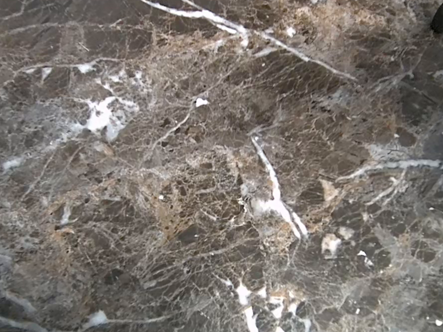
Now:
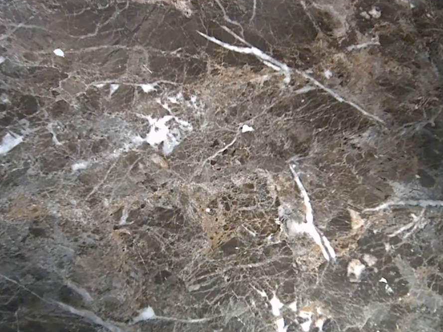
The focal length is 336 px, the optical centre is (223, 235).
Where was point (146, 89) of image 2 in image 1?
[84, 69]
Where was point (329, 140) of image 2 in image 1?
[295, 105]
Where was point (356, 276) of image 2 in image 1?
[331, 252]
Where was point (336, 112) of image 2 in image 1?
[302, 73]
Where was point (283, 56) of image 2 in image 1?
[238, 17]
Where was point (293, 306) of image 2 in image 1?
[262, 292]
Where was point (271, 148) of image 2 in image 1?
[229, 121]
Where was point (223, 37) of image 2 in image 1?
[169, 2]
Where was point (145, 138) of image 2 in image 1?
[85, 125]
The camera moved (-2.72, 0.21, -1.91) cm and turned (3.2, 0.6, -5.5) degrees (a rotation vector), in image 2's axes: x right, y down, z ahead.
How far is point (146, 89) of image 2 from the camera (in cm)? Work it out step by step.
Same point in image 1: (84, 69)
Lens distortion: small, but non-square pixels can throw off triangulation
Estimated depth ≈ 23.6 cm
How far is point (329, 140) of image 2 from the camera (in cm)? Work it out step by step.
Same point in image 1: (295, 105)
Lens distortion: small, but non-square pixels can throw off triangulation
Estimated depth ≈ 26.6 cm
